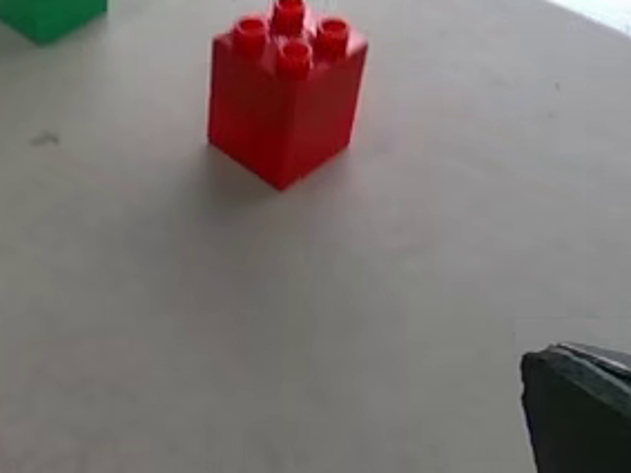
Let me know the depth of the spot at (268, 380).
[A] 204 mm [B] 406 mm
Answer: A
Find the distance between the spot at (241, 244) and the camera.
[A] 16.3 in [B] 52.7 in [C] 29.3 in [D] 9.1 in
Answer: D
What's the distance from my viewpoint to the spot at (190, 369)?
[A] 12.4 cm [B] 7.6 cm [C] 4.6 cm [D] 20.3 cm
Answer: D
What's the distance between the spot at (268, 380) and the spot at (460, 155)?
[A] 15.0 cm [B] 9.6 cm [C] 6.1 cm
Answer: B
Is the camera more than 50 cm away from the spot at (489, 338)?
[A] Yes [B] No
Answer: B
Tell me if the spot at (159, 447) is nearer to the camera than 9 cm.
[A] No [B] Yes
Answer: A
